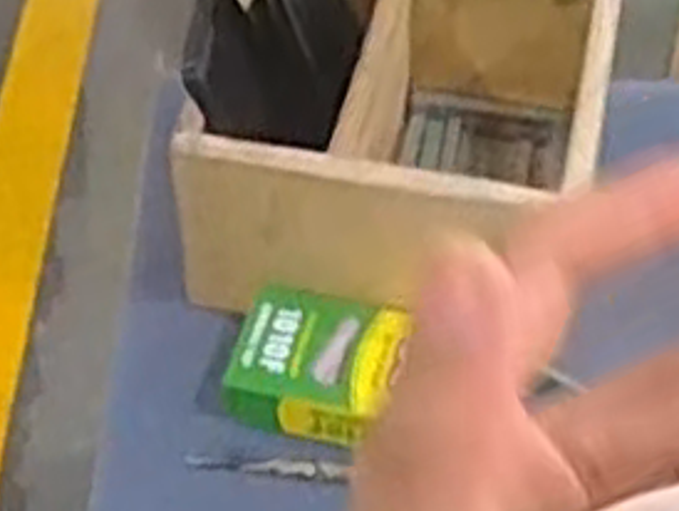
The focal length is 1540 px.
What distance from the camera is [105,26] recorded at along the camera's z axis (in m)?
2.164

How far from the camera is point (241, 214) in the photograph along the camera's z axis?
81.1 cm

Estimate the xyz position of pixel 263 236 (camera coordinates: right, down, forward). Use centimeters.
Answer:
(-4.0, -1.0, 81.9)

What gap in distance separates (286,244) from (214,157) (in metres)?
0.063

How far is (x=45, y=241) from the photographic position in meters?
1.930

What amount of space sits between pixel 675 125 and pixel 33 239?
1125 mm

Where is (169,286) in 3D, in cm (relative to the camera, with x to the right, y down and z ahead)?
(-10.1, 1.8, 91.3)

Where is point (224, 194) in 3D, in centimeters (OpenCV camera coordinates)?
(-6.0, -3.2, 80.4)

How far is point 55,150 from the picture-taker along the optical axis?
202.2 cm

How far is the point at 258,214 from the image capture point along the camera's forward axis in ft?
2.649

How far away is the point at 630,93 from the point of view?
992 mm

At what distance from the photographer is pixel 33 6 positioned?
223.0 cm

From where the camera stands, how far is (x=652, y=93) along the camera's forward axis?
0.988 metres

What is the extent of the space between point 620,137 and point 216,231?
29.4cm

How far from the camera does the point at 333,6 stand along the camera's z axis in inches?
35.56
